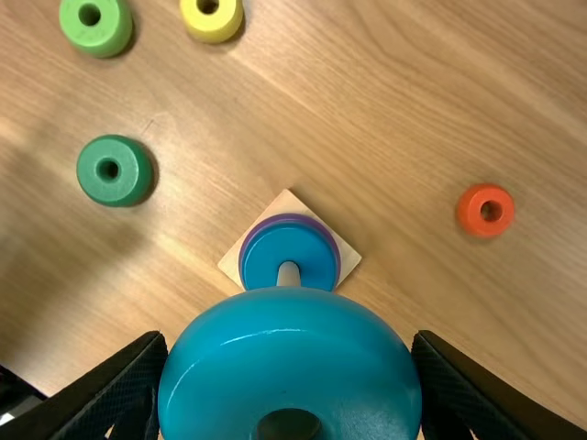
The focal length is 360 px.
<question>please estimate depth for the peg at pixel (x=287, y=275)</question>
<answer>8.2 inches</answer>
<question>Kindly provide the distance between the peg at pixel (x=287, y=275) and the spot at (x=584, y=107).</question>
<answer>11.2 inches</answer>
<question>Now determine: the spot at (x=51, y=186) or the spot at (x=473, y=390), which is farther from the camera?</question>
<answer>the spot at (x=51, y=186)</answer>
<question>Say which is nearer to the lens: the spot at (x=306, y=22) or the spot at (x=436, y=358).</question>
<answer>the spot at (x=436, y=358)</answer>
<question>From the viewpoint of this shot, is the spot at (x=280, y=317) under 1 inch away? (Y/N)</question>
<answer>N</answer>
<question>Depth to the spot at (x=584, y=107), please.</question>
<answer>11.3 inches</answer>
